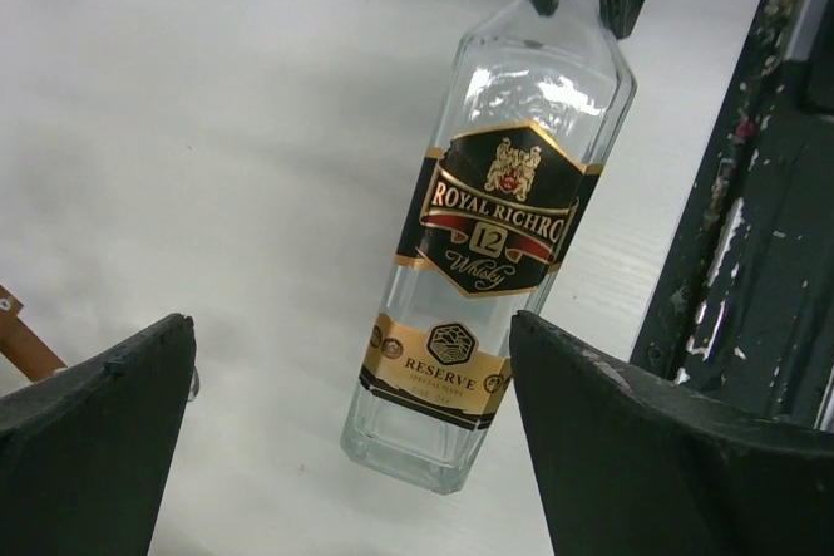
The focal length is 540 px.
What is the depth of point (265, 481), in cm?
32.7
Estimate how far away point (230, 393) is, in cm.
34.4
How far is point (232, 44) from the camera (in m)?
0.39
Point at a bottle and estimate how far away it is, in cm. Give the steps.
Pixel: (542, 89)
Edge pixels: (418, 184), (567, 247)
Size in pixels = sqrt((567 - 418)^2 + (247 - 184)^2) = 162 px
True size ≈ 6.1 cm
Depth = focal length * true size / size in pixels = 540 * 6.1 / 162 = 20.3 cm
